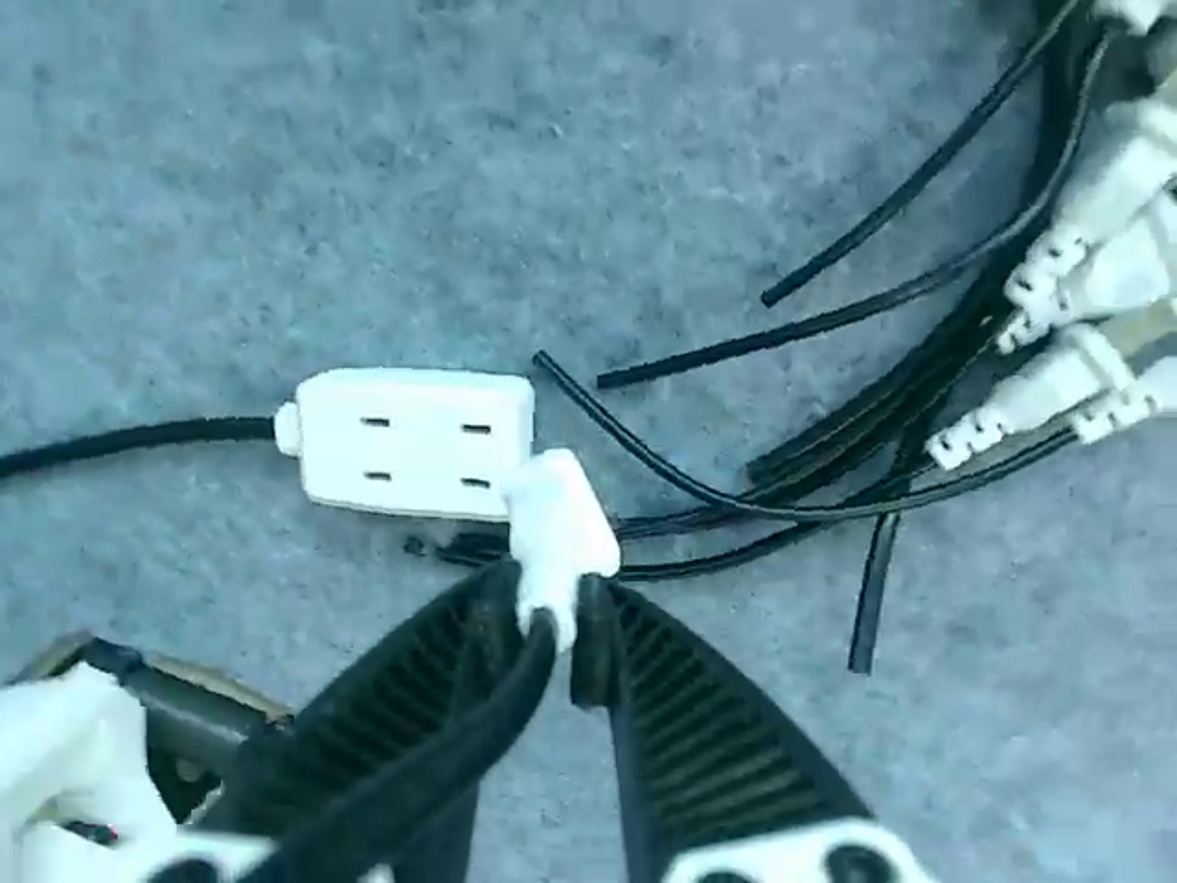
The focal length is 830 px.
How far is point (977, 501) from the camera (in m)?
0.184
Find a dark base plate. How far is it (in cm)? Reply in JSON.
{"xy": [199, 714], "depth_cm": 20.5}
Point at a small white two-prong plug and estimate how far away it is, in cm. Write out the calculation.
Location: (556, 530)
Opposite edges: (512, 555), (618, 545)
Span in pixels = sqrt((618 - 512)^2 + (555 - 545)^2) = 106 px
Physical span: about 1.8 cm
Distance from the camera = focal length * physical span / span in pixels = 830 * 1.8 / 106 = 14.1 cm
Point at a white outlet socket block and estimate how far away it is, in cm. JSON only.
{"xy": [414, 440], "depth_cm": 17.7}
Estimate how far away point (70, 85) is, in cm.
18.3
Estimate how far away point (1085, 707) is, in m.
0.193
